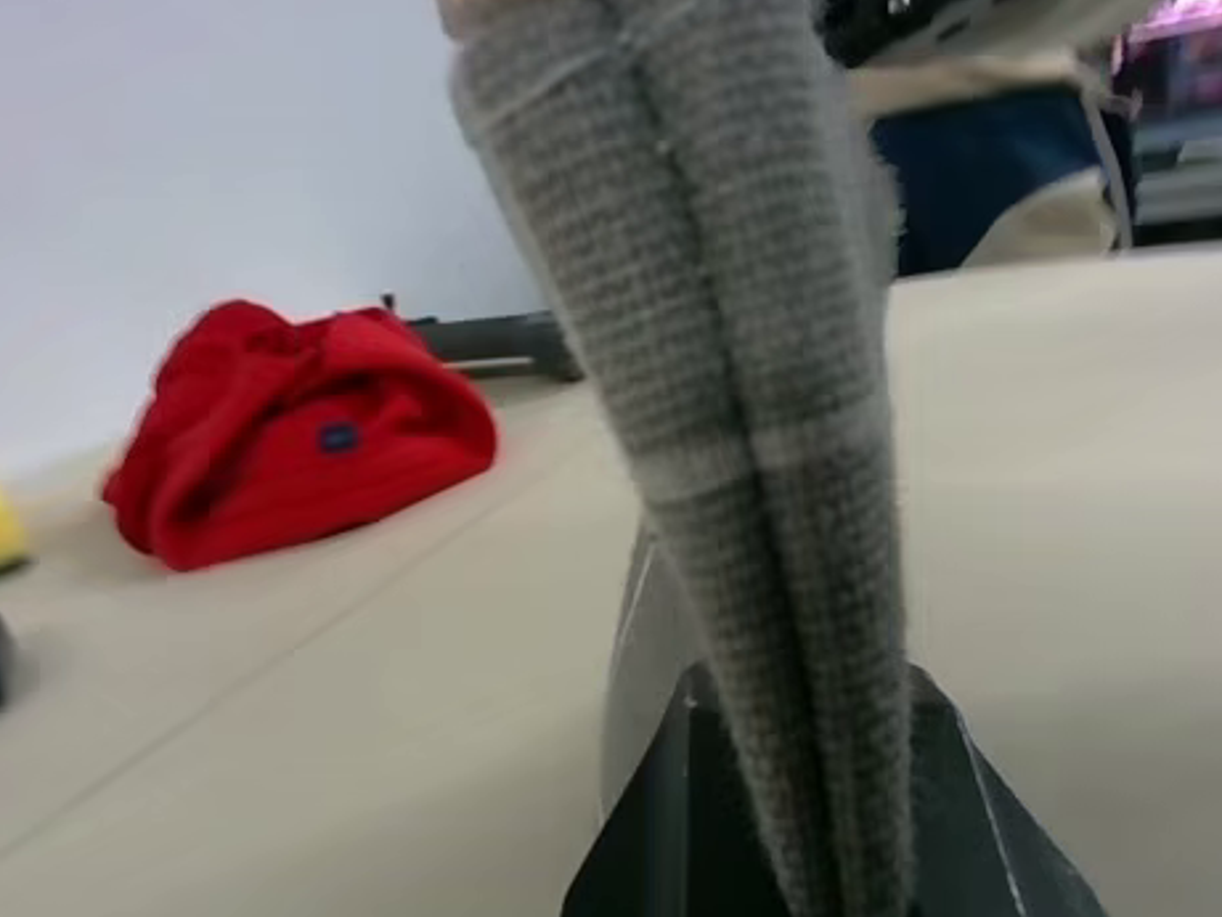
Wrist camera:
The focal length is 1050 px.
Which border of the frame, left or right, lies furthest from the red cloth at pixel (295, 459)?
=> Right.
If an object sitting exactly at the photo's centre swapped places with the red cloth at pixel (295, 459), which way would that object move, left or right?
=> Left.
